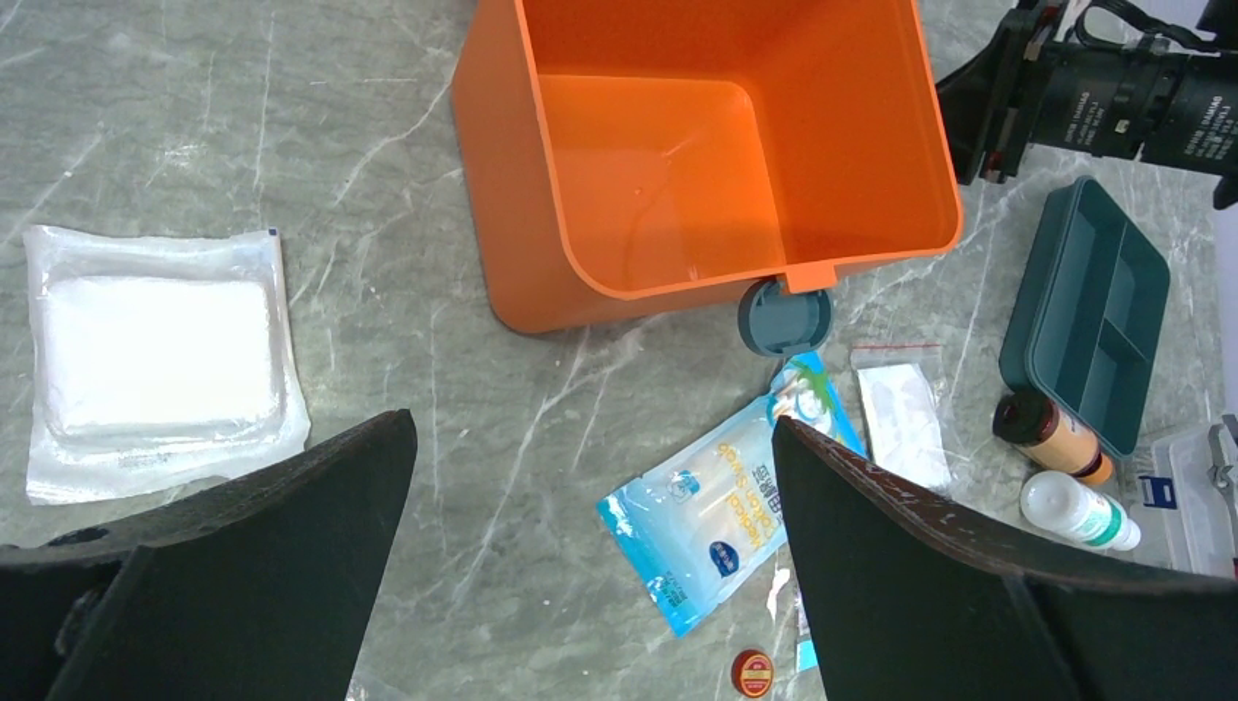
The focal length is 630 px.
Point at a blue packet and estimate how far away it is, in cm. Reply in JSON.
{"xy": [694, 514], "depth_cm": 35.7}
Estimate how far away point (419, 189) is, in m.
0.323
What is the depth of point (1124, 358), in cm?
57.0
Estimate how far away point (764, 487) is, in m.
0.381
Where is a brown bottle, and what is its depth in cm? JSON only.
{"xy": [1034, 424], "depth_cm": 46.8}
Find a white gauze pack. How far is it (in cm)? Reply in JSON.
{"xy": [170, 402], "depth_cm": 25.4}
